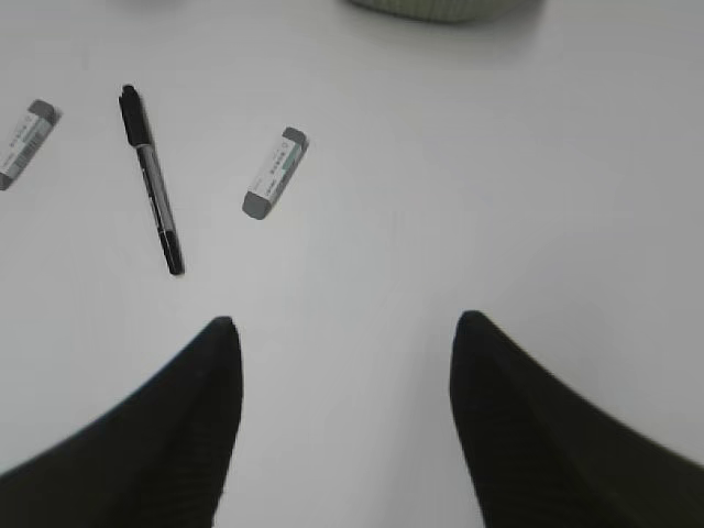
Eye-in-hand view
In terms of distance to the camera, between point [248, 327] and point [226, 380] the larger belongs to point [248, 327].
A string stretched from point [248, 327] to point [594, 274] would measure 0.218 meters.
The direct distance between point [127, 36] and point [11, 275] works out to 0.183 meters.
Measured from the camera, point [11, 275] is 0.340 meters away.
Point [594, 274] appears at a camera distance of 0.340 meters.
